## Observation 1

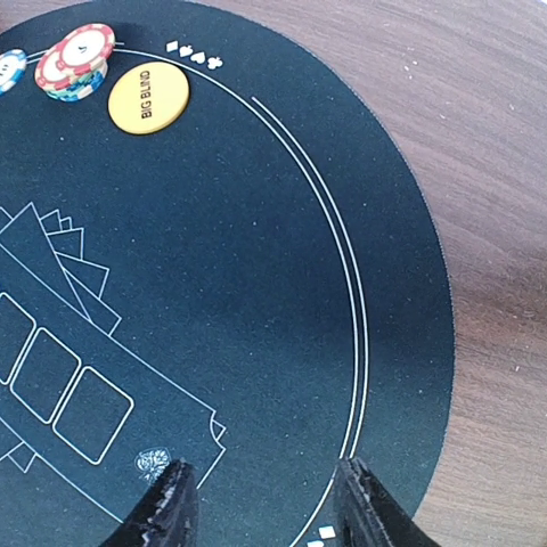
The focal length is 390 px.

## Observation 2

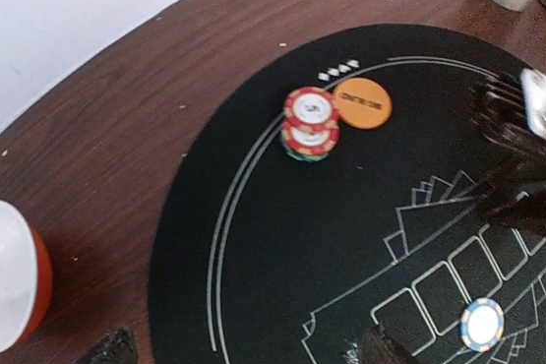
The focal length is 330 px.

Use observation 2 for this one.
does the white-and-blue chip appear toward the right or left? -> right
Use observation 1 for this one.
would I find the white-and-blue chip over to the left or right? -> left
